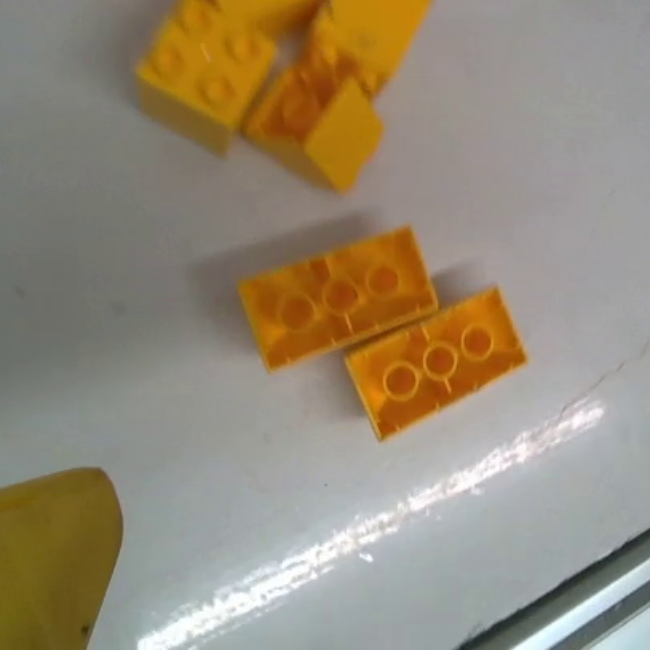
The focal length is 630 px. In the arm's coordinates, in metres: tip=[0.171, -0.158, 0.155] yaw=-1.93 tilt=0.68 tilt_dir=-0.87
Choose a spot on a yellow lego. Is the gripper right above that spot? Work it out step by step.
Yellow lego: at (309, 307)
Going straight down, the gripper lands at: (278, 416)
Offset right in the image ≈ 0.007 m
Offset up in the image ≈ 0.037 m
Image right, in the arm's axes = (cos(yaw), sin(yaw)) = (cos(-1.93), sin(-1.93)) = (-0.352, -0.936)
Image up, in the arm's axes = (-sin(yaw), cos(yaw)) = (0.936, -0.352)
Move = offset right * image right + offset up * image up = 0.007 * (-0.352, -0.936) + 0.037 * (0.936, -0.352) = (0.032, -0.020) m
Goal = tip + move = (0.171, -0.158) + (0.032, -0.020) = (0.203, -0.178) m
Distance to move = sqrt(0.032^2 + (-0.020)^2) = 0.038 m
Lined up (within 0.02 m)? 0.038 >= 0.02, so no
